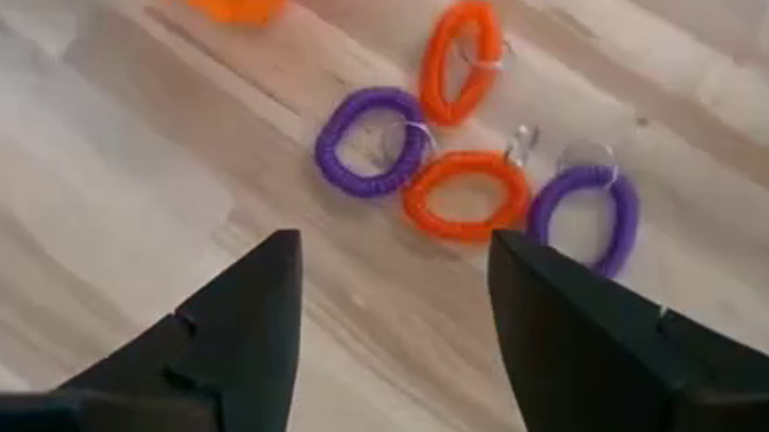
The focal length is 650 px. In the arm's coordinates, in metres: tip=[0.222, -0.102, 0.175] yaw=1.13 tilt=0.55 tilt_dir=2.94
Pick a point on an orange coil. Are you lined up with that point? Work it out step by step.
Orange coil: pixel (459, 163)
Where the gripper would land: (427, 259)
Error right in the picture ≈ 0.016 m
Error up in the picture ≈ 0.044 m
Picture right, in the arm's axes = (cos(yaw), sin(yaw)) = (cos(1.13), sin(1.13)) = (0.427, 0.904)
Picture up, in the arm's axes = (-sin(yaw), cos(yaw)) = (-0.904, 0.427)
Move = error right × picture right + error up × picture up = 0.016 × (0.427, 0.904) + 0.044 × (-0.904, 0.427) = (-0.033, 0.033) m
Target = tip + move = (0.222, -0.102) + (-0.033, 0.033) = (0.189, -0.069) m
Length of the move = √((-0.033)² + 0.033²) = 0.047 m
Lined up (within 0.02 m)? 0.047 ≥ 0.02, so no
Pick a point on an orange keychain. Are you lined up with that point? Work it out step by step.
Orange keychain: pixel (473, 15)
Where the gripper would land: (427, 259)
Error right in the picture ≈ 0.025 m
Error up in the picture ≈ 0.116 m
Picture right, in the arm's axes = (cos(yaw), sin(yaw)) = (cos(1.13), sin(1.13)) = (0.427, 0.904)
Picture up, in the arm's axes = (-sin(yaw), cos(yaw)) = (-0.904, 0.427)
Move = error right × picture right + error up × picture up = 0.025 × (0.427, 0.904) + 0.116 × (-0.904, 0.427) = (-0.094, 0.072) m
Target = tip + move = (0.222, -0.102) + (-0.094, 0.072) = (0.128, -0.030) m
Length of the move = √((-0.094)² + 0.072²) = 0.118 m
Lined up (within 0.02 m)? 0.118 ≥ 0.02, so no
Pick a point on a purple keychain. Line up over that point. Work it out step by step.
Purple keychain: pixel (379, 99)
Where the gripper would land: (427, 259)
Error right in the picture ≈ -0.021 m
Error up in the picture ≈ 0.074 m
Picture right, in the arm's axes = (cos(yaw), sin(yaw)) = (cos(1.13), sin(1.13)) = (0.427, 0.904)
Picture up, in the arm's axes = (-sin(yaw), cos(yaw)) = (-0.904, 0.427)
Move = error right × picture right + error up × picture up = -0.021 × (0.427, 0.904) + 0.074 × (-0.904, 0.427) = (-0.076, 0.013) m
Target = tip + move = (0.222, -0.102) + (-0.076, 0.013) = (0.146, -0.089) m
Length of the move = √((-0.076)² + 0.013²) = 0.077 m
Lined up to begin with (within 0.02 m)? 0.077 ≥ 0.02, so no
